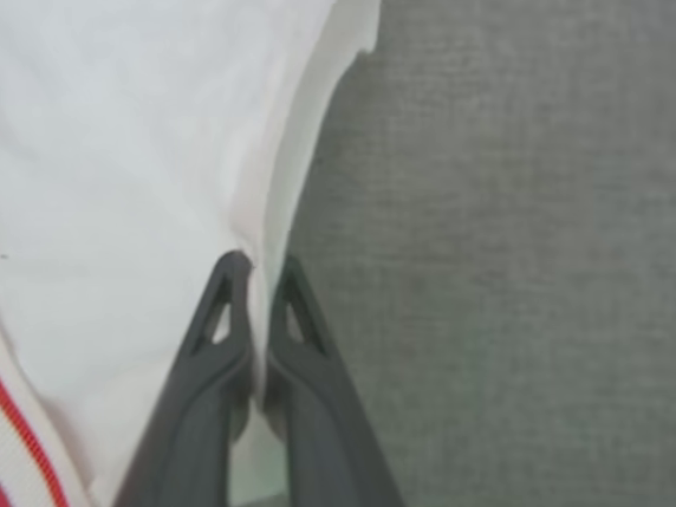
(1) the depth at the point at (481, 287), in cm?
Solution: 15.7 cm.
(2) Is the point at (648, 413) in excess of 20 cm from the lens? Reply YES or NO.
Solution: NO.
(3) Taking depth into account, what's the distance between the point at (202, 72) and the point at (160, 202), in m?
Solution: 0.038 m.
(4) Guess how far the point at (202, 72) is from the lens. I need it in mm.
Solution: 154 mm.
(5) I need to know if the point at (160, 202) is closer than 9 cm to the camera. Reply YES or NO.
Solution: NO.
